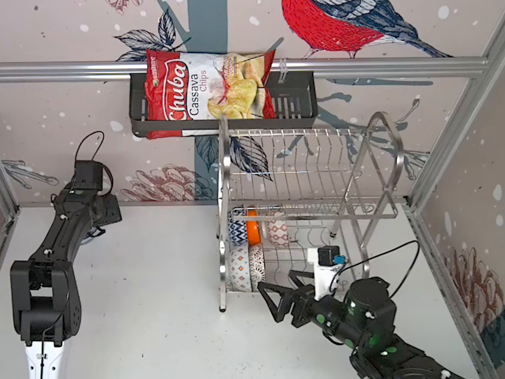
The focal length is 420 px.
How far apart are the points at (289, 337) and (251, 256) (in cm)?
20.8
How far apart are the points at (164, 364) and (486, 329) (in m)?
0.754
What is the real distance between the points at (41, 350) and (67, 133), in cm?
65.3
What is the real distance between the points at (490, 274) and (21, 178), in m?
1.235
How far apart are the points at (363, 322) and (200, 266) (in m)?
0.530
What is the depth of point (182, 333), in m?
0.967
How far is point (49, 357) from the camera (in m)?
0.661
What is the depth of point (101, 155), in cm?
101.8
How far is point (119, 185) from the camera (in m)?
1.262
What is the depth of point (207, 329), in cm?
98.0
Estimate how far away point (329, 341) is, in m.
0.766
